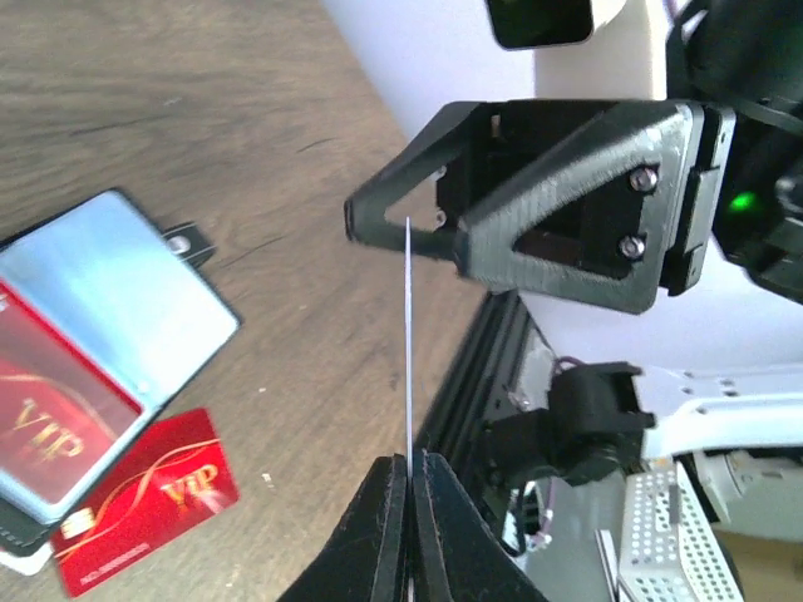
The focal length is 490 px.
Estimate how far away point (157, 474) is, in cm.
23.2
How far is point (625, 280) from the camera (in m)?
0.15
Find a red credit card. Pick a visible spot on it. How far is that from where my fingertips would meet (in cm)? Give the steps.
Where the fingertips would meet: pixel (409, 484), depth ~ 9.5 cm
Red credit card: pixel (171, 483), depth ~ 23.6 cm
Forward = object depth - fingertip depth = 23.6 - 9.5 = 14.1 cm
Right of the fingertips ~ -11.5 cm
Down from the fingertips ~ 5.2 cm
Distance = sqrt(forward**2 + right**2 + down**2) = sqrt(14.1**2 + (-11.5)**2 + 5.2**2) = 18.9 cm
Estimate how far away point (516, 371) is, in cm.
60.6
